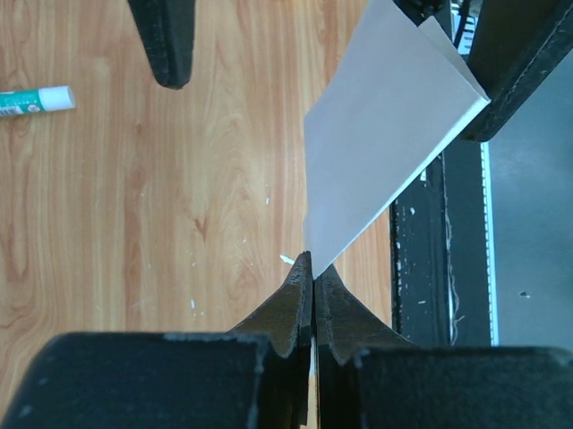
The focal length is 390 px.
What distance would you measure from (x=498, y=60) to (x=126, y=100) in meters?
0.364

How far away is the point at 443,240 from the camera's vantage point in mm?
438

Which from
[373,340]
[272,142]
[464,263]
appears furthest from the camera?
[464,263]

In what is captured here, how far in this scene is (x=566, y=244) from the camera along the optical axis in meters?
0.472

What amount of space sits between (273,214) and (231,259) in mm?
62

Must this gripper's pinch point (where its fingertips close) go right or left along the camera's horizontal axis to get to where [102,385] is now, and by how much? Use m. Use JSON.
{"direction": "left", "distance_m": 0.026}

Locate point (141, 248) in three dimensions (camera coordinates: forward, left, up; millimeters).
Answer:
(377, 137, -32)

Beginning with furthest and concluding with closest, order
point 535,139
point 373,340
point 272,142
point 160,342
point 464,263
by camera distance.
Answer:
1. point 535,139
2. point 464,263
3. point 272,142
4. point 373,340
5. point 160,342

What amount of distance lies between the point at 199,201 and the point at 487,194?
0.337 m

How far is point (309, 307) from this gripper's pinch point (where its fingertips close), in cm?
5.4

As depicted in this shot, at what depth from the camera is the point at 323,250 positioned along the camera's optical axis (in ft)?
0.389

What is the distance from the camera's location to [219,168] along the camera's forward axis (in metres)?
0.395

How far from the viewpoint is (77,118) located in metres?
0.373

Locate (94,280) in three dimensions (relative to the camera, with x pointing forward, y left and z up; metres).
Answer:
(0.367, 0.175, -0.061)

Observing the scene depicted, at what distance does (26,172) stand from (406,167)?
0.376m

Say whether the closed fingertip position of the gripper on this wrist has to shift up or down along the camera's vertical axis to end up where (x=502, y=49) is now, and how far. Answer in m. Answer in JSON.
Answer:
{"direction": "up", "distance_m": 0.058}

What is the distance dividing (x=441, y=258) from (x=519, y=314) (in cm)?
13.0

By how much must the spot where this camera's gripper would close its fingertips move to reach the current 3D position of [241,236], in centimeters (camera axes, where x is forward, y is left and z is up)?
(24.7, 5.6, -0.3)

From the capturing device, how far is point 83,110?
37.5 centimetres

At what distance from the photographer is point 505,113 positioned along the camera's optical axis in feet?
0.304

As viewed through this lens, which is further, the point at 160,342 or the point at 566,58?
the point at 566,58

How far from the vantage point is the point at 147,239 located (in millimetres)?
378

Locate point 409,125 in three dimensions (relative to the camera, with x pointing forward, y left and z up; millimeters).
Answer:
(97, -31, 23)

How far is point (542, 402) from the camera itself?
0.029 m

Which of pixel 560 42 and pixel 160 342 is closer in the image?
pixel 160 342

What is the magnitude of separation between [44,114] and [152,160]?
100 millimetres

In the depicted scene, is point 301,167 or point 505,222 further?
point 505,222
